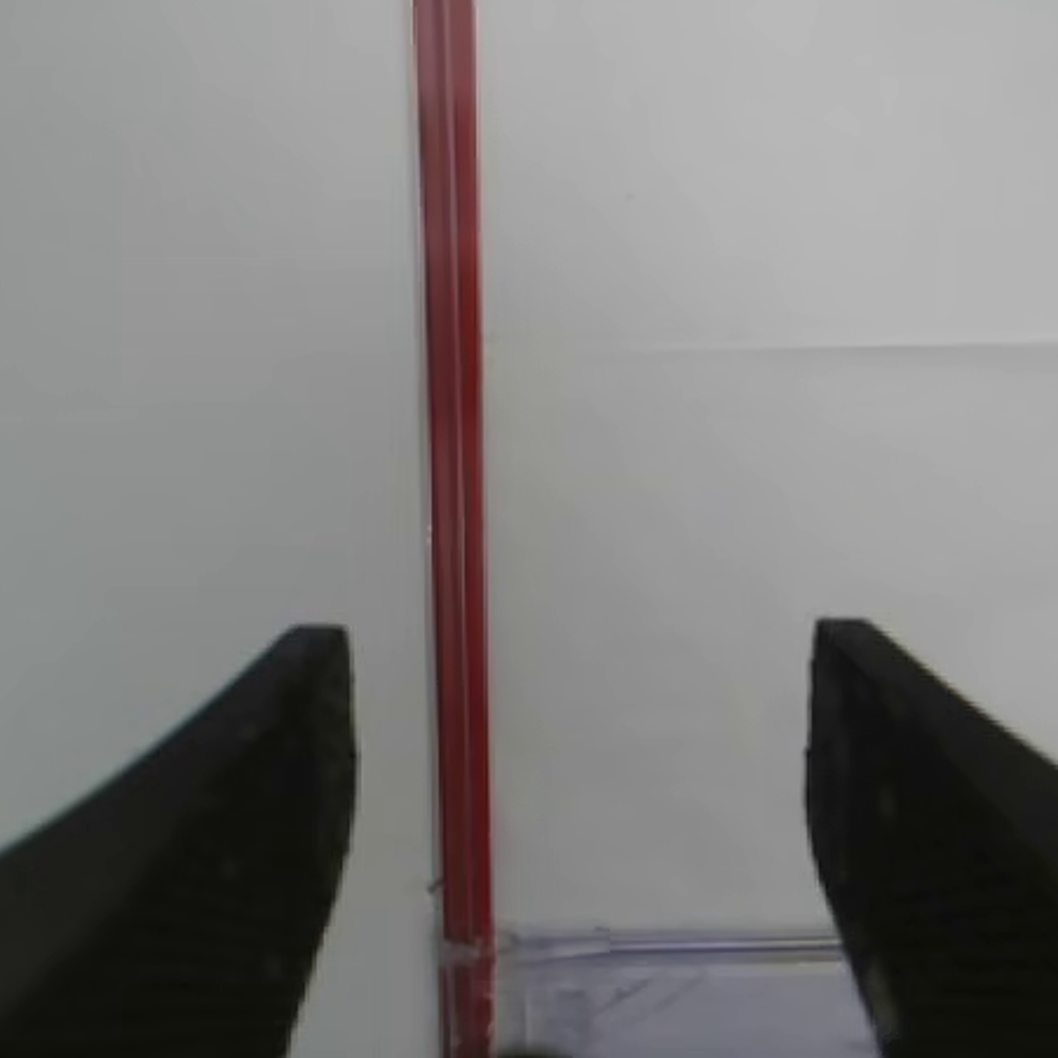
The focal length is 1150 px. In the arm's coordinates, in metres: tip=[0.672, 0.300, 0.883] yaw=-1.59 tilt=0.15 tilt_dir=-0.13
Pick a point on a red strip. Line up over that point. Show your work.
Red strip: at (465, 977)
Where the gripper would land: (564, 464)
Error right in the picture ≈ -0.022 m
Error up in the picture ≈ -0.114 m
Picture right, in the arm's axes = (cos(yaw), sin(yaw)) = (cos(-1.59), sin(-1.59)) = (-0.019, -1.000)
Picture up, in the arm's axes = (-sin(yaw), cos(yaw)) = (1.000, -0.019)
Move = error right * picture right + error up * picture up = -0.022 * (-0.019, -1.000) + (-0.114) * (1.000, -0.019) = (-0.114, 0.024) m
Target = tip + move = (0.672, 0.300) + (-0.114, 0.024) = (0.558, 0.324) m
Distance to move = sqrt((-0.114)^2 + 0.024^2) = 0.116 m
Lined up to begin with (within 0.02 m)? 0.116 >= 0.02, so no
